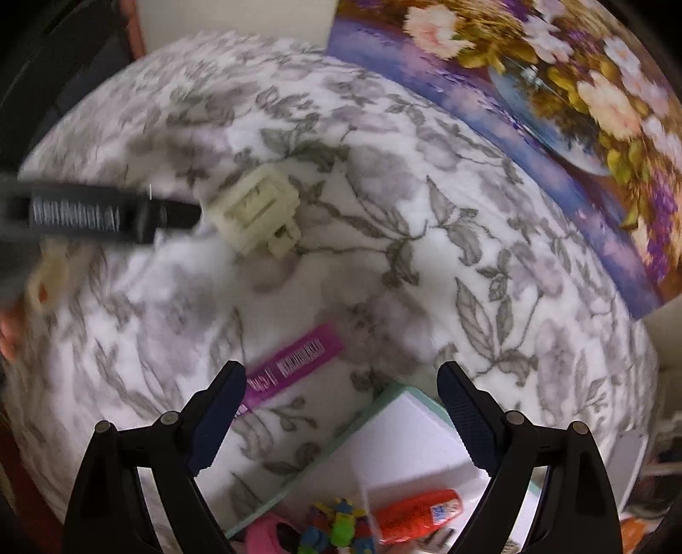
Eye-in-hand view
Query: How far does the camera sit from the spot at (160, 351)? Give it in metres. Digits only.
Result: 0.135
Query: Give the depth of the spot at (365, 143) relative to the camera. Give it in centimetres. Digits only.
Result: 19.6
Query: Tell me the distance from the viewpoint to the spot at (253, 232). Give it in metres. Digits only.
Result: 0.142
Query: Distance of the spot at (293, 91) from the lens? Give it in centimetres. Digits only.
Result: 22.1
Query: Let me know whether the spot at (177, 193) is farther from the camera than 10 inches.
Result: No.
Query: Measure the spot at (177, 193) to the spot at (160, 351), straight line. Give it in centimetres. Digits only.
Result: 12.4
